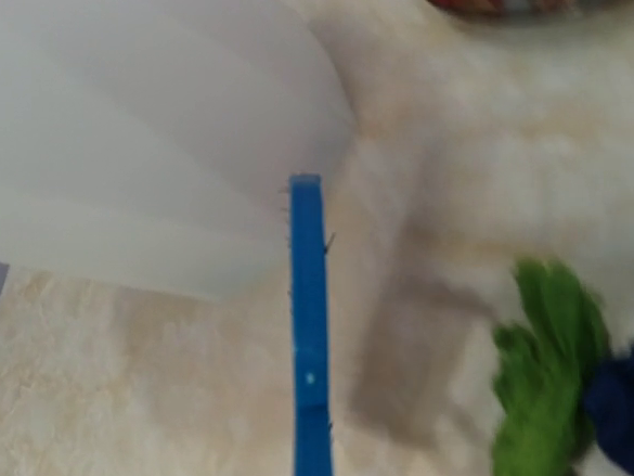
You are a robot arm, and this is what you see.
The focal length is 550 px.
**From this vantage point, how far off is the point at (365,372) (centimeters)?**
22.1 centimeters.

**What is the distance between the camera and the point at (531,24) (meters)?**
0.224 meters.

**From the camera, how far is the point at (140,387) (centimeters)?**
31.5 centimeters.

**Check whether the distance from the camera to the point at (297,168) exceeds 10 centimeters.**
Yes.

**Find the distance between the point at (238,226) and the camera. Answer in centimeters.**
23.2 centimeters.

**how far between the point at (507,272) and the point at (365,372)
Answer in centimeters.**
7.0 centimeters.

